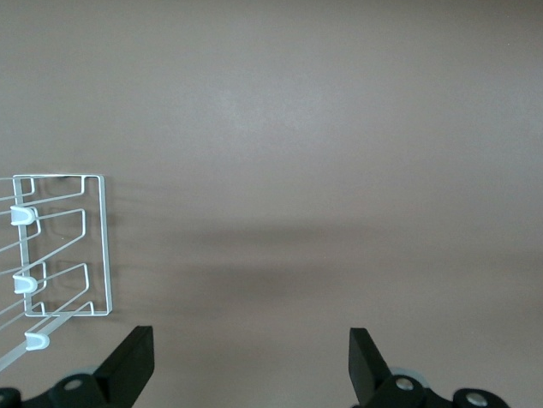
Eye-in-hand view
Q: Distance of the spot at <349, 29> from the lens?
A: Roughly 19.5in.
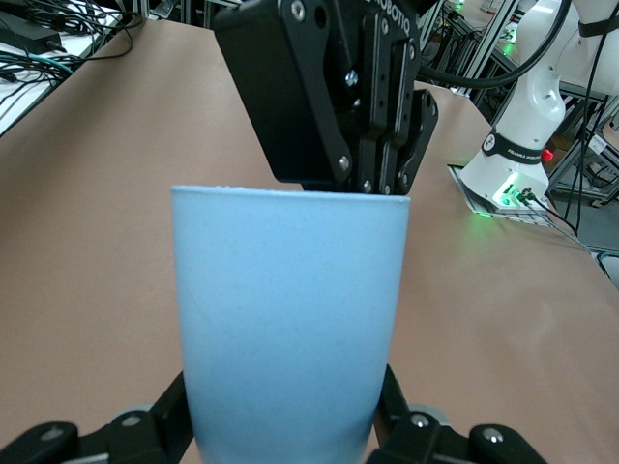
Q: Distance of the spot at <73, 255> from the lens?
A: Roughly 20.1in.
